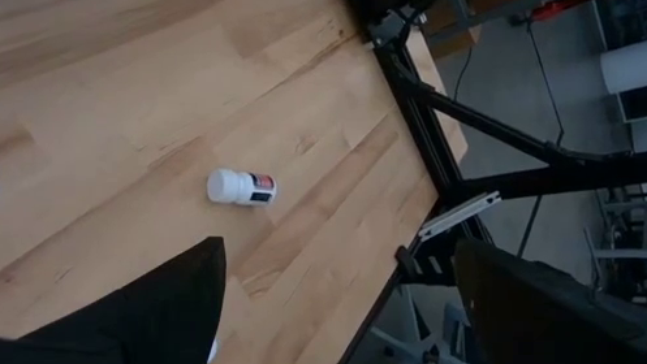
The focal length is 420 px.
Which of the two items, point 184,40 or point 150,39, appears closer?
point 150,39

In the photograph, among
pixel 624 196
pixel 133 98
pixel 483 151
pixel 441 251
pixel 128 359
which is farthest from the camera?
pixel 624 196

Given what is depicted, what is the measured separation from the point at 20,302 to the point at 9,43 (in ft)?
0.66

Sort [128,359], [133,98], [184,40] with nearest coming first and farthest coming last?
[128,359] → [133,98] → [184,40]

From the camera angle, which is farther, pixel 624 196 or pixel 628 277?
pixel 624 196

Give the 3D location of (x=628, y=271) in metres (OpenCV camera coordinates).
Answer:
(3.367, 0.988, 4.750)

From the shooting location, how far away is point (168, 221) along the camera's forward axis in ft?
1.32

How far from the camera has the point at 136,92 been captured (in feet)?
1.29

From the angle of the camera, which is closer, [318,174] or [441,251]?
[318,174]

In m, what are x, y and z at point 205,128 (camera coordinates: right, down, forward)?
(-0.127, -0.058, 0.446)

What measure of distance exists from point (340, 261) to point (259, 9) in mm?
345

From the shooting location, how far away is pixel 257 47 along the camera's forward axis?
51.6 centimetres

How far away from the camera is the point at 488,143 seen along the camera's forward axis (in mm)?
3249

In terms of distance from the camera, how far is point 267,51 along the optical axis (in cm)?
52.8

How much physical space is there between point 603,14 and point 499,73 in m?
2.78

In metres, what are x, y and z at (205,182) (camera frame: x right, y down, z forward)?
(-0.124, 0.001, 0.437)

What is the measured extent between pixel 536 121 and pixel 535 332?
4595 mm

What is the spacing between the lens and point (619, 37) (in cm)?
523.5

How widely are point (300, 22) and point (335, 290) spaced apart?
1.208 feet

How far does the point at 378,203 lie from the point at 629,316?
1.941 ft

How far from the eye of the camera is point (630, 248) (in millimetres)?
4865

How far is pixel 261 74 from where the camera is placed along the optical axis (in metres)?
0.52

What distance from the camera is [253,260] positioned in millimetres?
469
